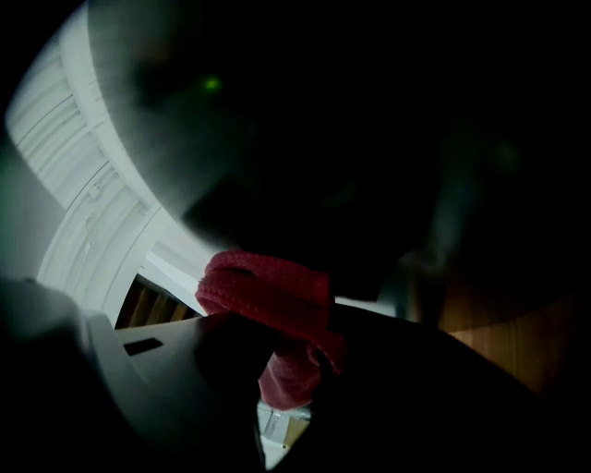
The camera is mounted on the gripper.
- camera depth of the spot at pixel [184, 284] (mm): 950
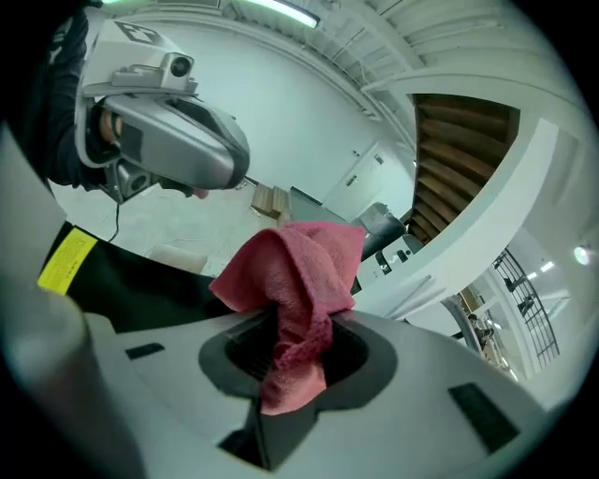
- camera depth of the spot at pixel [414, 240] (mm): 1334
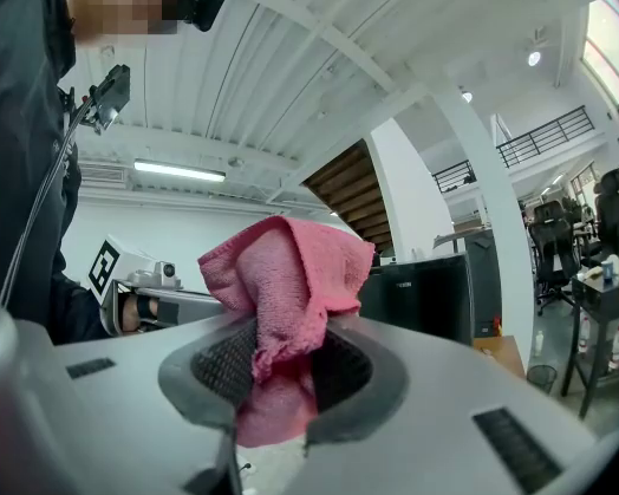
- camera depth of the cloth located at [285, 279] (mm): 97
